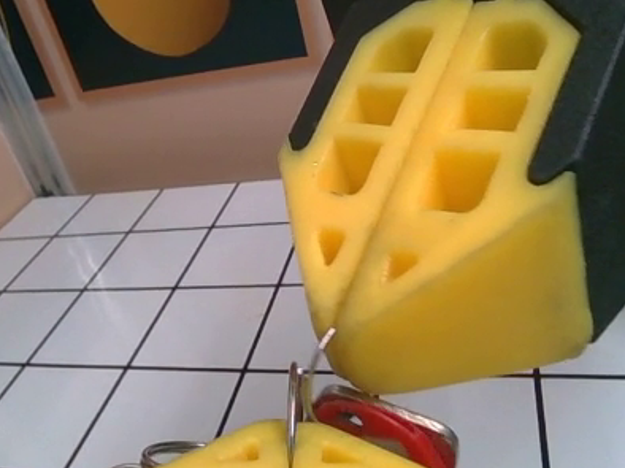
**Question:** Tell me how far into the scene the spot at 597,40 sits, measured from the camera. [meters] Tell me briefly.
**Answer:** From the viewpoint of this photo, the spot at 597,40 is 0.089m away.

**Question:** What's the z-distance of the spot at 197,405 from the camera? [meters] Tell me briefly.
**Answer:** Along the camera's viewing axis, the spot at 197,405 is 0.439m out.

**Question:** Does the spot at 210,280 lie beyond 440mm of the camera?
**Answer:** yes

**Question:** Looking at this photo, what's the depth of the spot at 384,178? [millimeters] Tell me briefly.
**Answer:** The camera sees the spot at 384,178 at a depth of 97mm.

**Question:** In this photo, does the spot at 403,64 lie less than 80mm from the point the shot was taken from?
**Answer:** no

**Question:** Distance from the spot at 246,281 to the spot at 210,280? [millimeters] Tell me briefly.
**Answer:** The distance separating the spot at 210,280 and the spot at 246,281 is roughly 37mm.

